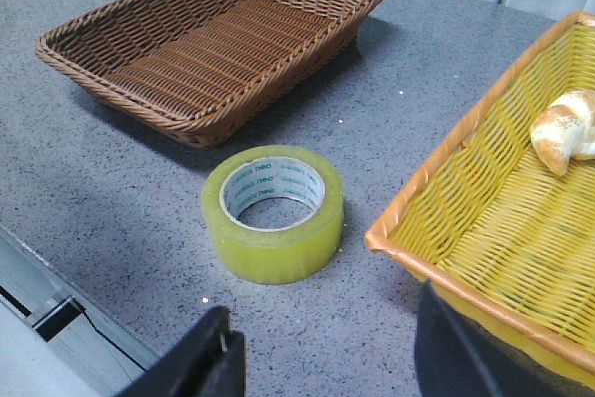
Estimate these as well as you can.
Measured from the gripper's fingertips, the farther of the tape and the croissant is the croissant.
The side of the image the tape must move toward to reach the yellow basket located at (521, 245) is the right.
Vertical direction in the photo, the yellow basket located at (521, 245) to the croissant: up.
